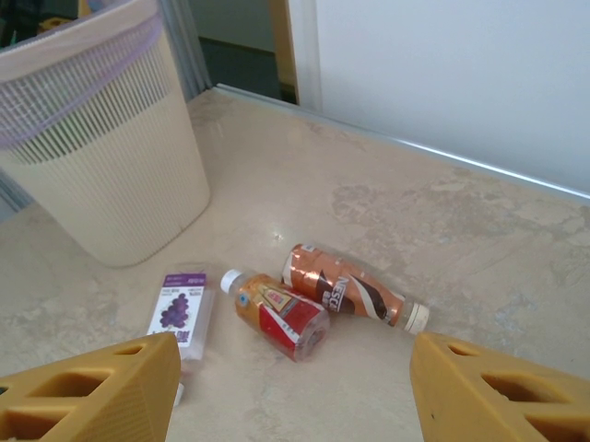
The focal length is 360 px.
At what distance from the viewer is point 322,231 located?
51.9 centimetres

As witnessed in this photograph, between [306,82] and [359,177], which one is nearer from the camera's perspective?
[359,177]

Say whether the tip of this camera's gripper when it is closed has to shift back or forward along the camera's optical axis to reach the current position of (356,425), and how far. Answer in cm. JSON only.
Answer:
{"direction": "forward", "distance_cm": 25.3}

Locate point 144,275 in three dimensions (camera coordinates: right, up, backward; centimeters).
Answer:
(-20.6, -7.9, -50.1)

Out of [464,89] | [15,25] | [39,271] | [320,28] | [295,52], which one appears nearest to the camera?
[15,25]

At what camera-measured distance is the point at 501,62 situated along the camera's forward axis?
21.07 inches

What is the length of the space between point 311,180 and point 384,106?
24.9cm

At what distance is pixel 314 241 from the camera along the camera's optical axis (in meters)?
0.51

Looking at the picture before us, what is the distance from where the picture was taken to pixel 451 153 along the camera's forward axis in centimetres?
60.8

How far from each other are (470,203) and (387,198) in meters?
0.12

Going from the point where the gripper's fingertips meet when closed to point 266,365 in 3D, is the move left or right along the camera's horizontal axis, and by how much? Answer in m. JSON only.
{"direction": "left", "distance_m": 0.029}

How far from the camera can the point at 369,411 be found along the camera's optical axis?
0.35 meters

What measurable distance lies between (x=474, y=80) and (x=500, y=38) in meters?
0.07

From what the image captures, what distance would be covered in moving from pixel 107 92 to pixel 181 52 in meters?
0.52

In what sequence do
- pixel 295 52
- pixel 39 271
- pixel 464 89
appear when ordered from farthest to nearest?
pixel 295 52 → pixel 464 89 → pixel 39 271

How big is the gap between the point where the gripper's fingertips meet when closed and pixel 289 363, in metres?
0.33

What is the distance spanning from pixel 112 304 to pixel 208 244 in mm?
148

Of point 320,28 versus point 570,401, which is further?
point 320,28

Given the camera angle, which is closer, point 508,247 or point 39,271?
point 508,247

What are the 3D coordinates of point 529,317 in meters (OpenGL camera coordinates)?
(0.262, -0.109, -0.399)

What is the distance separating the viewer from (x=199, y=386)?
1.278ft

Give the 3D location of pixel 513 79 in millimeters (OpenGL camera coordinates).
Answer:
(331, 209, -540)

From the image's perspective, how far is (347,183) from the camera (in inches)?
22.86

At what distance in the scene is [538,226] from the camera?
481 mm

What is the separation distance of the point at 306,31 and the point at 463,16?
303mm

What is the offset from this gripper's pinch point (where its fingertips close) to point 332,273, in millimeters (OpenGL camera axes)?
(43, -27, -306)

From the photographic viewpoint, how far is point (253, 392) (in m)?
0.38
